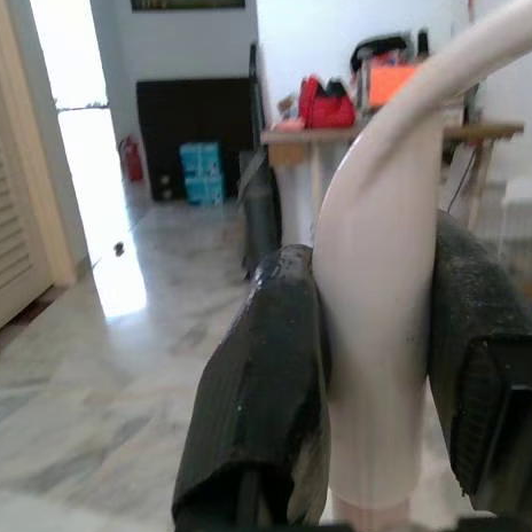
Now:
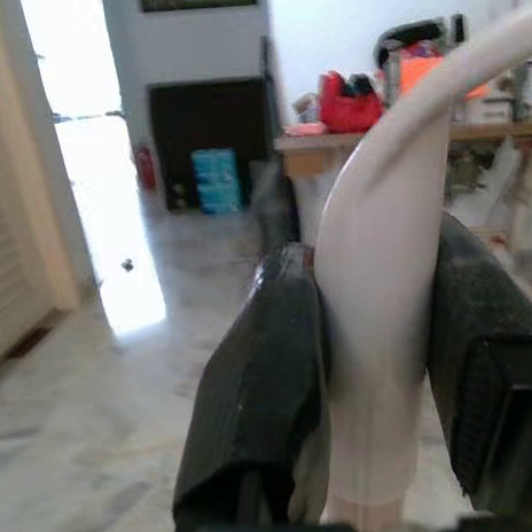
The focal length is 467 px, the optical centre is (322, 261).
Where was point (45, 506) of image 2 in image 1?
[61, 435]
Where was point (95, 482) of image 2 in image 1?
[103, 417]
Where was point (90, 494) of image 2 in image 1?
[99, 426]
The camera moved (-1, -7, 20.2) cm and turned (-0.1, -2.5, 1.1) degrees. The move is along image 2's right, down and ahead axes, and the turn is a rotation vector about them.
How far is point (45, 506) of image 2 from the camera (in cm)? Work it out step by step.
In image 1: (61, 435)
Lens distortion: small
With the camera's turn undone = (61, 435) rotated by (0.1, 2.5, -1.1) degrees = (91, 435)
Parallax in y = 435 - 506 = -71 px
Pixels from centre = 435 - 261 = 174 px
Depth = (focal length * move down - pixels from centre * move ahead) / parallax = (467 * (-7) - 174 * 20.2) / (-71) = (-3269 - 3514.8) / (-71) = -6783.8 / (-71) = 95.5 cm
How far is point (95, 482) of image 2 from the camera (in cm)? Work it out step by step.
In image 1: (103, 417)
Lens distortion: small
With the camera's turn undone = (103, 417) rotated by (0.1, 2.5, -1.1) degrees = (130, 417)
Parallax in y = 417 - 482 = -65 px
Pixels from centre = 417 - 261 = 156 px
Depth = (focal length * move down - pixels from centre * move ahead) / parallax = (467 * (-7) - 156 * 20.2) / (-65) = (-3269 - 3151.2) / (-65) = -6420.2 / (-65) = 98.8 cm
